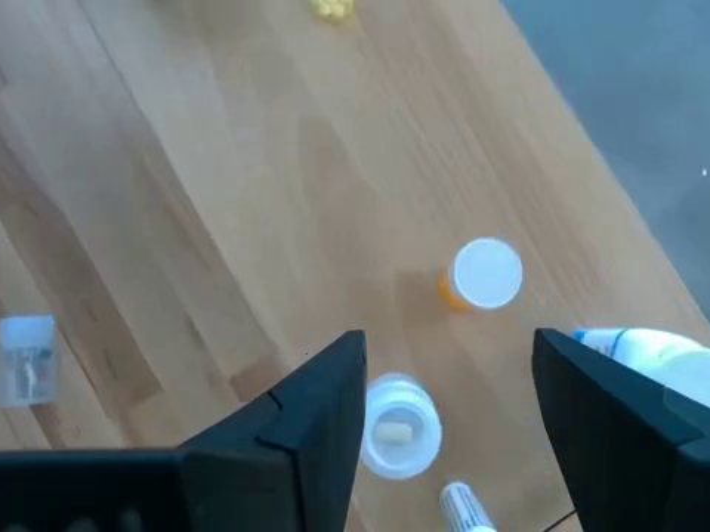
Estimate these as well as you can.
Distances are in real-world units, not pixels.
The Euclidean distance from the point at (419, 133) to the point at (654, 399) measures 203mm.
Measured in 3D, the distance from the point at (521, 86) to the point at (333, 290) is 149mm.
The actual distance between the point at (537, 386) and the point at (681, 458) is close to 46mm.
The distance from the camera to the point at (614, 294) is 234mm.
When the point at (419, 133) and the point at (654, 399) are compared by distance to the camera, the closer is the point at (654, 399).
